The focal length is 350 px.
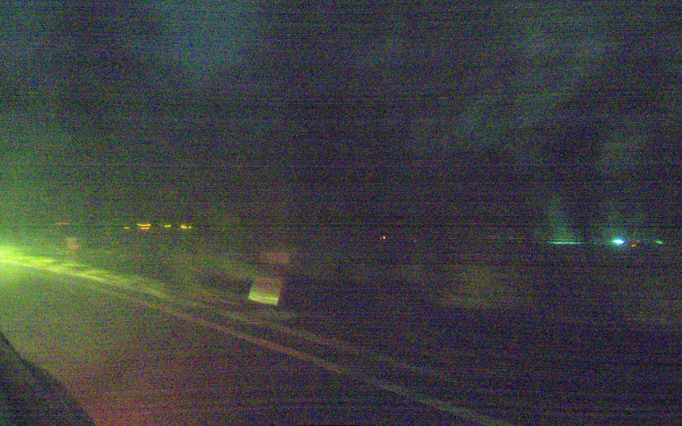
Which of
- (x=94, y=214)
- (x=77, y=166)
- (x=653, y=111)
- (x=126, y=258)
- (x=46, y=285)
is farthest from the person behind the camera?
(x=77, y=166)

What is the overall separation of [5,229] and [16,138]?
7.16m

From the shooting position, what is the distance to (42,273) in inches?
374

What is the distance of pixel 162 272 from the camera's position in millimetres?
12477

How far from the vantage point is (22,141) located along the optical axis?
18385 millimetres

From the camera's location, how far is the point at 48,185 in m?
18.9

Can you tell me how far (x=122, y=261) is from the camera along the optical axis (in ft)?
51.9

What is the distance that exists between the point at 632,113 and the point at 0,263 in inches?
933

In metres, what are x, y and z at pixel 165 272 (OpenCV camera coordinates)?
(-6.13, 2.10, 12.75)

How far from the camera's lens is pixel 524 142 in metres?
22.0

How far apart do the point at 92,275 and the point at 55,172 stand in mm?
13899

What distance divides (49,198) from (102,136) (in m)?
5.69

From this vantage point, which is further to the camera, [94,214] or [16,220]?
[16,220]

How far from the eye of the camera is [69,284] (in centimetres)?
803

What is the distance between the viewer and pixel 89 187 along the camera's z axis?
62.1 ft

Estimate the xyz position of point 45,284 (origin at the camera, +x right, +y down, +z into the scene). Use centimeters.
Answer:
(-654, 159, 798)

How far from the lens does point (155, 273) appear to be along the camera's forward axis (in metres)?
11.7

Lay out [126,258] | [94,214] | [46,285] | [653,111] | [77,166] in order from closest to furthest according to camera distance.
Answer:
[46,285], [653,111], [126,258], [94,214], [77,166]

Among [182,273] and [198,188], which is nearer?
[182,273]

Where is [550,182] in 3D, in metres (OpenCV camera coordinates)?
(7.10, -0.94, 11.70)

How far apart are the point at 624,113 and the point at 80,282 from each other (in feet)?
62.6

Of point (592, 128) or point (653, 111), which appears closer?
point (653, 111)

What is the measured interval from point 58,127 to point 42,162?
197 cm
